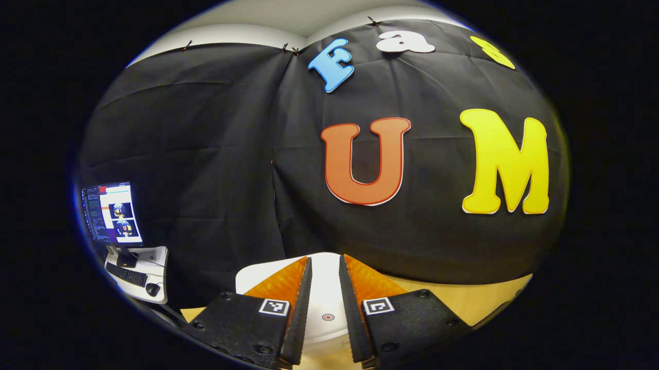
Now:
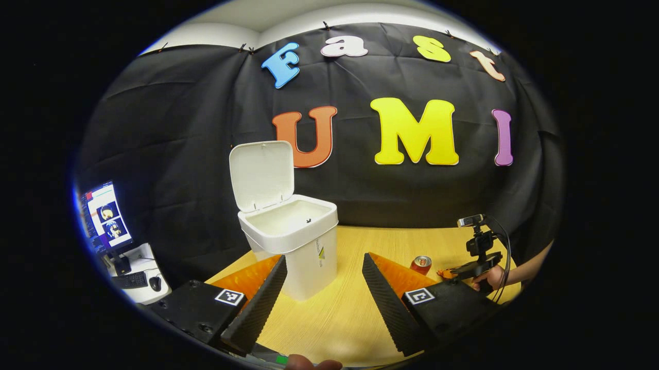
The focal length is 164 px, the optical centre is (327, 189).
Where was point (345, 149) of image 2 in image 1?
[418, 185]
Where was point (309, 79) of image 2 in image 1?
[368, 81]
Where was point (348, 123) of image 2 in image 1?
[426, 145]
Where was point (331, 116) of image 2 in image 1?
[403, 132]
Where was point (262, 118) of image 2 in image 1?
[309, 130]
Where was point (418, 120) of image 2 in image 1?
[519, 147]
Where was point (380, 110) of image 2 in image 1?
[474, 127]
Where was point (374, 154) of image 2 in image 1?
[463, 198]
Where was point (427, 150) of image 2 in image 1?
[526, 193]
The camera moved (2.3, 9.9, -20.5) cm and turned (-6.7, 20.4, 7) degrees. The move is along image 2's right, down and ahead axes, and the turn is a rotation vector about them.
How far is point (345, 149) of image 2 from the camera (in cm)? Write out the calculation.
Same point in image 1: (418, 185)
Lens distortion: too large to triangulate
Estimated depth: about 65.8 cm
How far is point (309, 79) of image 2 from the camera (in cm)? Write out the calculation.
Same point in image 1: (368, 81)
Lens distortion: too large to triangulate
Estimated depth: about 61.6 cm
